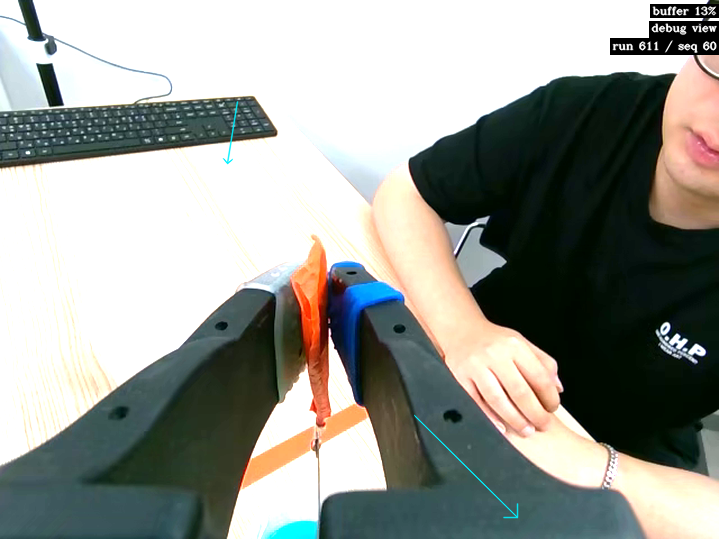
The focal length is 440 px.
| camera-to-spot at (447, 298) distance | 0.510 m. |
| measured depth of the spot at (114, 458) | 0.054 m. |
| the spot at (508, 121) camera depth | 0.546 m. |
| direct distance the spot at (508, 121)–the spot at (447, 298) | 0.235 m. |
